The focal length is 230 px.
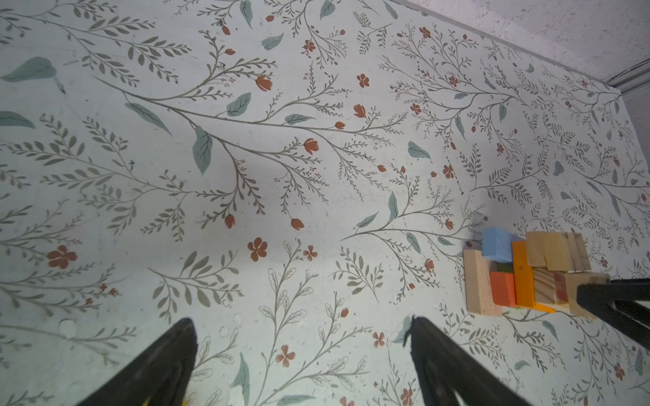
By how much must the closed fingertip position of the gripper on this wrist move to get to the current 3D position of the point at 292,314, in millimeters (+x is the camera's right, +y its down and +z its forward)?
(-11, 35, 91)

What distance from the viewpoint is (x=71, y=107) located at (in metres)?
0.174

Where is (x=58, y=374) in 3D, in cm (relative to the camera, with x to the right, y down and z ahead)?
(-15.1, 10.0, 13.8)

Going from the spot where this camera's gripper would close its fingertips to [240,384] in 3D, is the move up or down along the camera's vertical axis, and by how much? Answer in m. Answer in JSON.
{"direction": "down", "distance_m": 0.073}

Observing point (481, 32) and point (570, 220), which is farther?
point (481, 32)

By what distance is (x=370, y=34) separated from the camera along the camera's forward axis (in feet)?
0.949

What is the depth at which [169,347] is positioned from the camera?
0.264 ft

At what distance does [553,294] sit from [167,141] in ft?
1.140

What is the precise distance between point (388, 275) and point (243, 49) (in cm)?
25.3

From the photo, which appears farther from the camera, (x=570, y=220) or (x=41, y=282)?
(x=570, y=220)

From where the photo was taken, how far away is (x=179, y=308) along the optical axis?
0.538ft

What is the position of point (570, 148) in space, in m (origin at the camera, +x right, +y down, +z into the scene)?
(0.422, -0.079, 0.363)

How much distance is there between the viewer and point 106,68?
187mm

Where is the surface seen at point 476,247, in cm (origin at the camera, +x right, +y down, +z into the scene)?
(19.4, 5.0, 25.9)

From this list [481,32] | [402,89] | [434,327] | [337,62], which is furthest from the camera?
[481,32]

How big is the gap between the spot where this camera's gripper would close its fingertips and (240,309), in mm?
99

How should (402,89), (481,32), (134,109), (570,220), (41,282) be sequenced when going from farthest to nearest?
(481,32), (570,220), (402,89), (134,109), (41,282)

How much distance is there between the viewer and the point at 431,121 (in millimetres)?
285

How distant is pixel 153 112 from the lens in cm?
19.0

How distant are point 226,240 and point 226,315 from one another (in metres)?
0.052

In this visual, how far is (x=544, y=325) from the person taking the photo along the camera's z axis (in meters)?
0.261

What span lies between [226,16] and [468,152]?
31.7 cm

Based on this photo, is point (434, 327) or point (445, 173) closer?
point (434, 327)

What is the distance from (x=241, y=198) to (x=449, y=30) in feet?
1.267

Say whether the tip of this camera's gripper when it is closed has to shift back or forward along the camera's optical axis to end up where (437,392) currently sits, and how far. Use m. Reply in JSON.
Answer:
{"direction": "back", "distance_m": 0.020}

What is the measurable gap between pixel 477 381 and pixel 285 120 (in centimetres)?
21.3

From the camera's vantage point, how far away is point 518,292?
217mm
